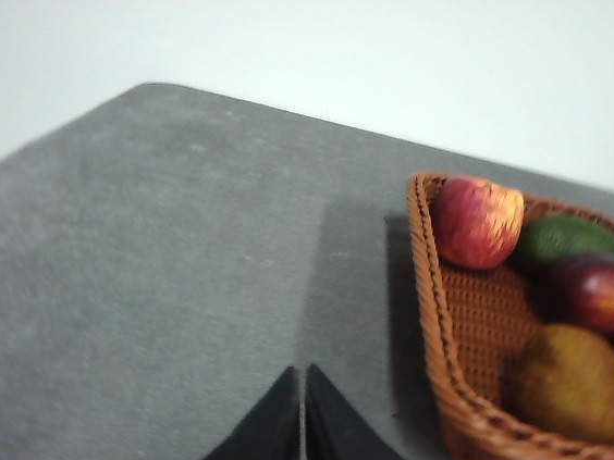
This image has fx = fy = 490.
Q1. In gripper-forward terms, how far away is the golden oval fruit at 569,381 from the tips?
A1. 10.8cm

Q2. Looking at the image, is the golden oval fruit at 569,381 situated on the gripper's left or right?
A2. right

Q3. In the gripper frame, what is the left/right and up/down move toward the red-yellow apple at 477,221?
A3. 13.0cm to the right, 3.1cm down

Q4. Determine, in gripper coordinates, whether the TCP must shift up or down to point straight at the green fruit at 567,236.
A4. down

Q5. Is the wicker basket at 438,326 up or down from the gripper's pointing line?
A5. down

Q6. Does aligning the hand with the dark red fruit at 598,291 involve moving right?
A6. yes

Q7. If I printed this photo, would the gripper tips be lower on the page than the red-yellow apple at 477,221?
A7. yes

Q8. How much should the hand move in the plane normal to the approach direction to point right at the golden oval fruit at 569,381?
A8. 13.3cm to the right, 7.3cm down

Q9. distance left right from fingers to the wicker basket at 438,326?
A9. 6.8cm to the right

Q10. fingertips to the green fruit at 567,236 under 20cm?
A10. no

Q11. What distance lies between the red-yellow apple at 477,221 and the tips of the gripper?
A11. 28.7cm

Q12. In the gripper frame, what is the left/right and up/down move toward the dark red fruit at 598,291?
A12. 19.6cm to the right, 6.4cm down

